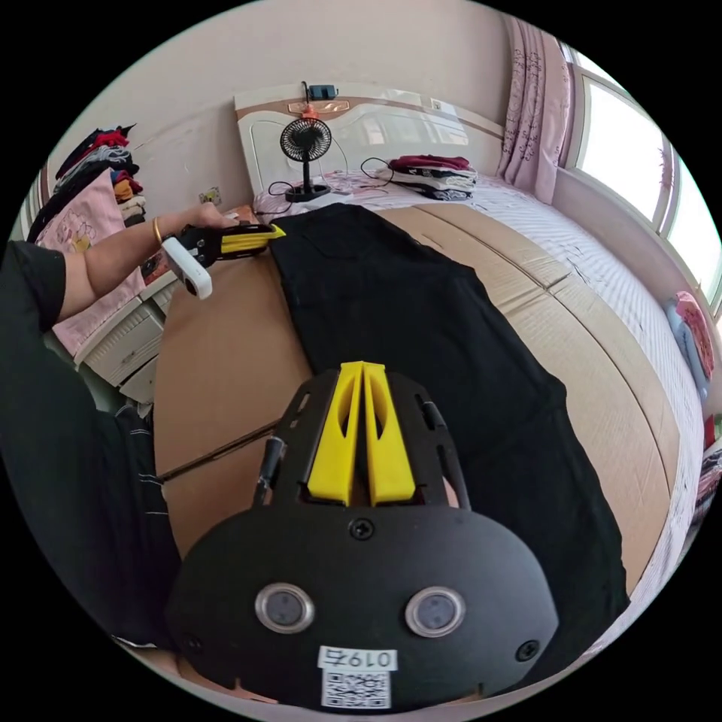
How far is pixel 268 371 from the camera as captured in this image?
29.2 centimetres

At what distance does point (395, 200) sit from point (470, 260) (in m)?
0.556

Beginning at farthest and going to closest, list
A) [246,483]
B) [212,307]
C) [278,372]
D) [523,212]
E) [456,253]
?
1. [523,212]
2. [456,253]
3. [212,307]
4. [278,372]
5. [246,483]

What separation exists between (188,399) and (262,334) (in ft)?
0.571

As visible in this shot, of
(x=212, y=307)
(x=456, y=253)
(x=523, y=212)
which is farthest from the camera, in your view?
(x=523, y=212)

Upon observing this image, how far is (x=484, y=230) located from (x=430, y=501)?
2.750 ft

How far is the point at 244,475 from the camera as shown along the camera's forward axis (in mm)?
220

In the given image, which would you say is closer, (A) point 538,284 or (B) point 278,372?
(B) point 278,372

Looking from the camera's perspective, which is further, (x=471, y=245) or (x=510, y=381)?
(x=471, y=245)

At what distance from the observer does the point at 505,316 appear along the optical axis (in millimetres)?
352

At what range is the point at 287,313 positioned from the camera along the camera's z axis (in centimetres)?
35.0

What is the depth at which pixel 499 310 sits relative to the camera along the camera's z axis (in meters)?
0.362

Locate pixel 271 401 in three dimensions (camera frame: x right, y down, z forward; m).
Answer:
(-0.125, 0.052, 0.268)

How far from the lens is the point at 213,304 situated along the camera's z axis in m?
0.393

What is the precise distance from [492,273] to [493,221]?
472 millimetres

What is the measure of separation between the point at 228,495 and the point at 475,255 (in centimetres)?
71.6

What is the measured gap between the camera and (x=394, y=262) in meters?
0.385

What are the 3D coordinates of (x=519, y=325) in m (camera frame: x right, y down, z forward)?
(0.302, -0.074, 0.340)

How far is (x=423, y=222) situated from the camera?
1.934 ft

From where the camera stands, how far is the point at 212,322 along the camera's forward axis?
1.192 ft

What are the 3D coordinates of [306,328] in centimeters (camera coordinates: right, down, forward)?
(-8.5, -5.2, 30.3)

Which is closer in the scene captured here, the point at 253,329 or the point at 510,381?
the point at 510,381

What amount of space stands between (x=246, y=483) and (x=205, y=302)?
410 millimetres
